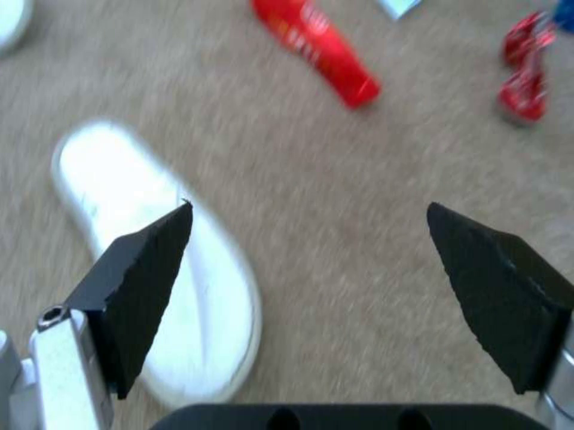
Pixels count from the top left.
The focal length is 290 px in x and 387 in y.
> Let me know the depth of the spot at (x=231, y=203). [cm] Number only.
28.8
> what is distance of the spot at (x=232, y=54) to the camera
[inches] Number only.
14.6
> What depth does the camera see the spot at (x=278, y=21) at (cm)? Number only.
38.3
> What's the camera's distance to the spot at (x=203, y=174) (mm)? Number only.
300
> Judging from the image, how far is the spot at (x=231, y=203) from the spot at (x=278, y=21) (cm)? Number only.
21.5
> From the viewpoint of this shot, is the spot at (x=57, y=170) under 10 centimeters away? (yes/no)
no
